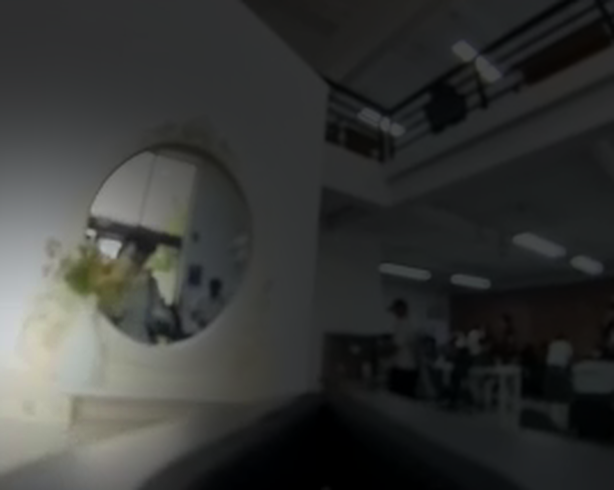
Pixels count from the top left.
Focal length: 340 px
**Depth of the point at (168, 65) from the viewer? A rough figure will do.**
approx. 93 centimetres

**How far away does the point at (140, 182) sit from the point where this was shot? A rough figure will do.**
approx. 86 centimetres

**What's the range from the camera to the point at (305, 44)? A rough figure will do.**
approx. 539 centimetres

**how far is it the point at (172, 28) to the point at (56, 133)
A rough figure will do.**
approx. 51 centimetres

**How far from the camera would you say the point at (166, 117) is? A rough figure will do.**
approx. 90 centimetres

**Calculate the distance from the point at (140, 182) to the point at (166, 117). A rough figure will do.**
approx. 20 centimetres

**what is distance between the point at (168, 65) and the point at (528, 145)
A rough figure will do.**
approx. 245 centimetres

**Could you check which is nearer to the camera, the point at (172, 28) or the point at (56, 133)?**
the point at (56, 133)

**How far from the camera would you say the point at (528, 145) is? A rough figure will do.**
approx. 223 centimetres

